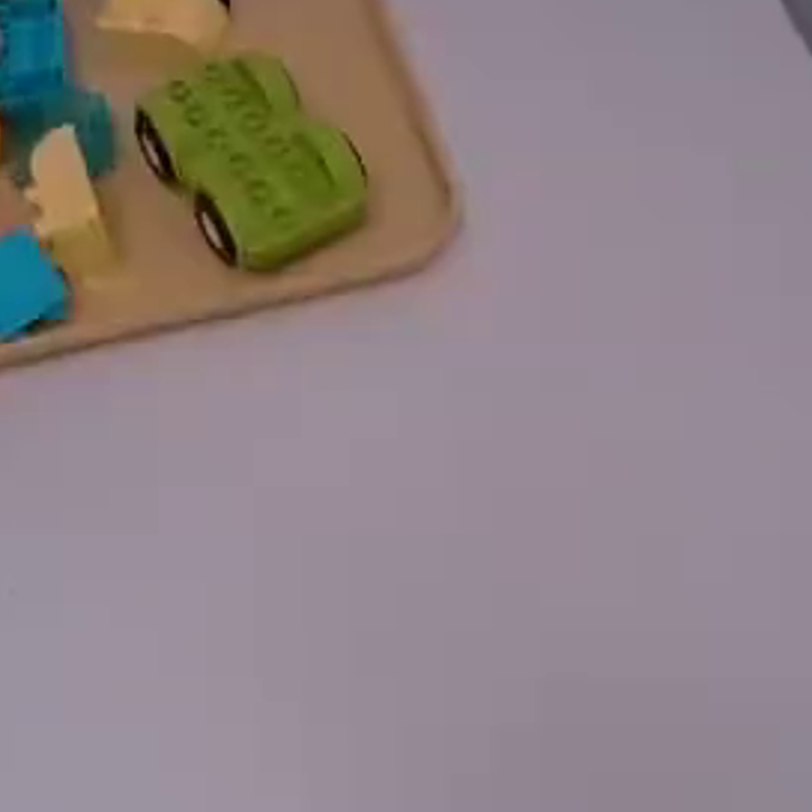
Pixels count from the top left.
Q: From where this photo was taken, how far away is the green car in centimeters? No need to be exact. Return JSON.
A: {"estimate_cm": 43}
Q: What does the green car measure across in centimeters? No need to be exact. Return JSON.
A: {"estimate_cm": 6}
